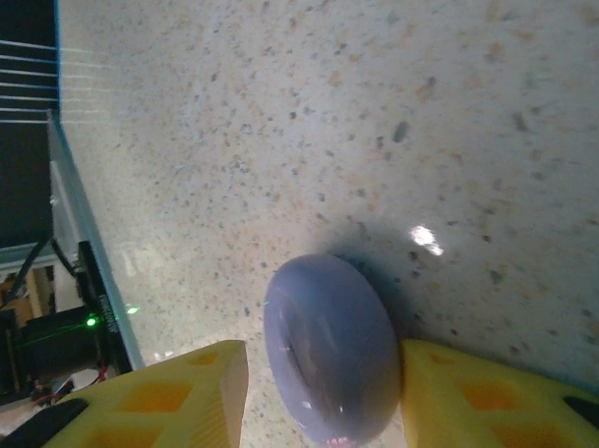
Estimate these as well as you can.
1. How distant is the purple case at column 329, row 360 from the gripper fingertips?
0.007 m
